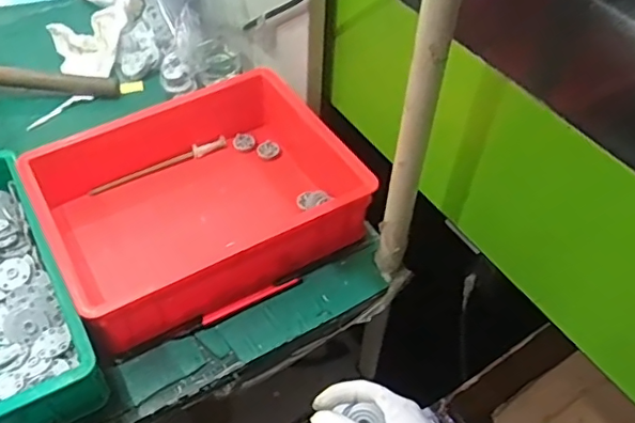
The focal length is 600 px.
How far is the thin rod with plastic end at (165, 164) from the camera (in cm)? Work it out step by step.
Opposite edges: (90, 191), (227, 141)
Real size ≈ 19.2 cm
Size in pixels = √((227 − 90)² + (191 − 141)²) = 146 px
Depth = focal length × real size ÷ size in pixels = 600 × 19.2 ÷ 146 = 78.9 cm
